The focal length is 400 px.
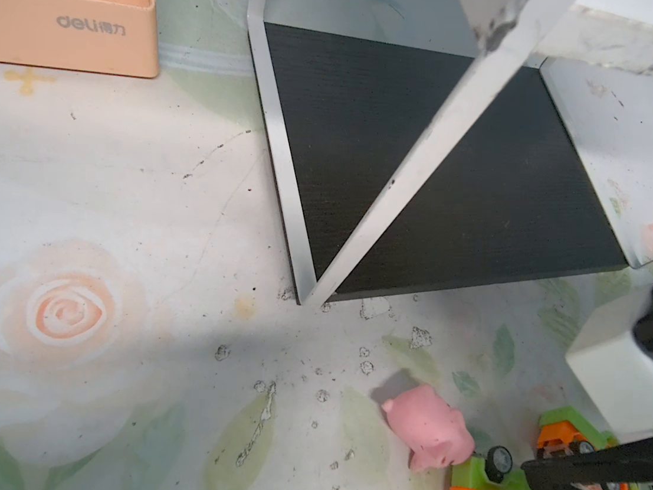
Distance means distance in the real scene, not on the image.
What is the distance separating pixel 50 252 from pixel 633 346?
0.775ft

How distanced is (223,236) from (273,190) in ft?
0.14

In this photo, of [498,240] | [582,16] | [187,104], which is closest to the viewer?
[582,16]

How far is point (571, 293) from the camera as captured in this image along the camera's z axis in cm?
29.7

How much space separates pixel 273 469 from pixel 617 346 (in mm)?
152

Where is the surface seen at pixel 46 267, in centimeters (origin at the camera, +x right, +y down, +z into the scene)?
(-13.3, 1.1, 19.2)

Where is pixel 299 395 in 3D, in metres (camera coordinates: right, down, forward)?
(-0.014, 0.075, 0.203)

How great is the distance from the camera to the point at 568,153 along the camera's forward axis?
351 millimetres

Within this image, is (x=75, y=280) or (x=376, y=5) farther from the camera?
(x=376, y=5)

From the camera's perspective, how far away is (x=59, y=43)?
22.0 centimetres

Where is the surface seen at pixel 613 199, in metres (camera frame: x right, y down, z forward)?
(0.265, -0.038, 0.362)

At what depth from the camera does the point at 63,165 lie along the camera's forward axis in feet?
0.70

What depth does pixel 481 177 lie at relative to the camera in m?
0.30

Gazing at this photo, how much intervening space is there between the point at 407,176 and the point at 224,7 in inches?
9.65

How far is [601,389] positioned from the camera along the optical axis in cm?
11.0

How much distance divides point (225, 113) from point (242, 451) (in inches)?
7.38

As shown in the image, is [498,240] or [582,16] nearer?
[582,16]

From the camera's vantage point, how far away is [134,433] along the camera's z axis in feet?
0.57

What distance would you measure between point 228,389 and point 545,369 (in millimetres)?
209

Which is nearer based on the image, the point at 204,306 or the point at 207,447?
the point at 207,447

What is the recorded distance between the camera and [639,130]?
0.43m

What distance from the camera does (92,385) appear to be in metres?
0.18

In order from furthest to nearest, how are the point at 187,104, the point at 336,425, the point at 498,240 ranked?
the point at 498,240, the point at 187,104, the point at 336,425
